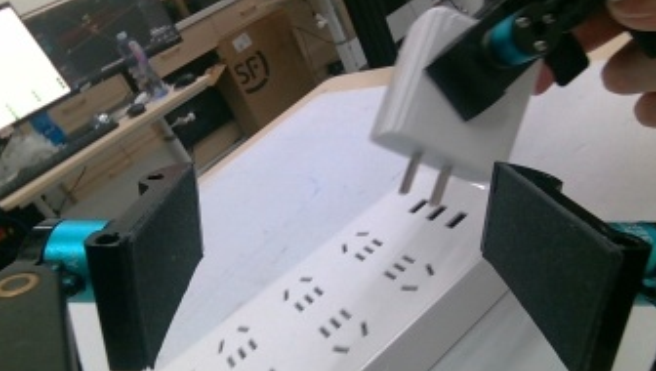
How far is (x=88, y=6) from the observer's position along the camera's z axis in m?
1.568

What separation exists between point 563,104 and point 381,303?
238mm

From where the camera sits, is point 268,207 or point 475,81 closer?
point 475,81

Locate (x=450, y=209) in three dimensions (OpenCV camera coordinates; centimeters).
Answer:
(6.5, 1.3, 23.3)

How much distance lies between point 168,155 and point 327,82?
146.1 cm

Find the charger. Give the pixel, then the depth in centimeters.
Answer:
(414, 100), 14.0 centimeters

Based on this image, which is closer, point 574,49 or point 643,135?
point 574,49

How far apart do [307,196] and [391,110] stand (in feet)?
0.783

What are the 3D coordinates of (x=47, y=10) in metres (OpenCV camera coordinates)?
(-1.030, -0.642, 1.490)

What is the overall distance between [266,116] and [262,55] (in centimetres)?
37.3

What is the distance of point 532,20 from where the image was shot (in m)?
0.126

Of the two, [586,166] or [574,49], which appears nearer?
[574,49]

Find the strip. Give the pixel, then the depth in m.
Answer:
(330, 329), 0.196 m

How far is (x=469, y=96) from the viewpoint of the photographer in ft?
0.462

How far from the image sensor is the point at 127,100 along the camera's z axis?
1.735 metres

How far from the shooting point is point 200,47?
260.6 cm

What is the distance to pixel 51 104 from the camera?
1.495 m

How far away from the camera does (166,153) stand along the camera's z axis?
1.940 m

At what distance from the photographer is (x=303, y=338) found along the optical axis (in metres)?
0.197
